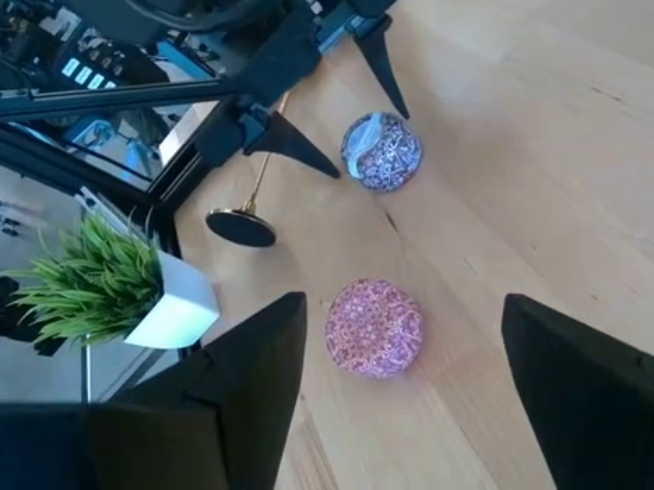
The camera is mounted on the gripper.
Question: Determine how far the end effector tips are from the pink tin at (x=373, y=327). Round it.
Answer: 18 cm

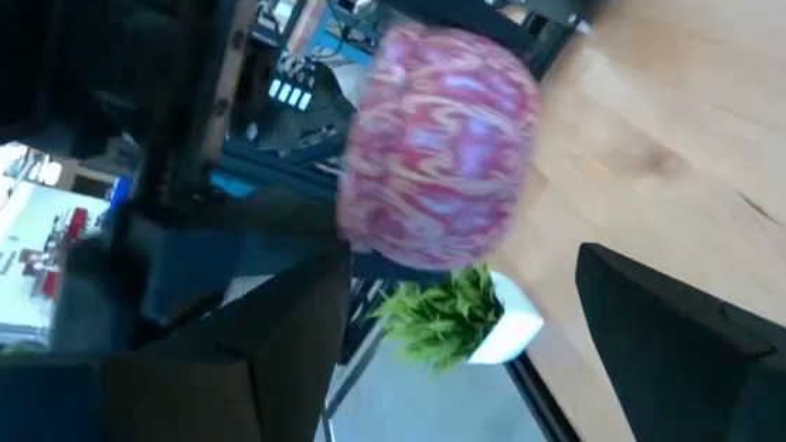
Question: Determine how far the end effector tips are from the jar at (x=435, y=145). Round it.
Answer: 3 cm

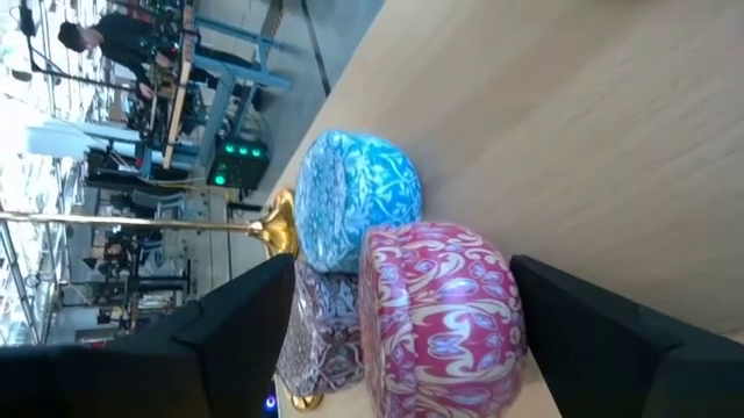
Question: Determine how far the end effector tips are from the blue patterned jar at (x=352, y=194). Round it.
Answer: 4 cm

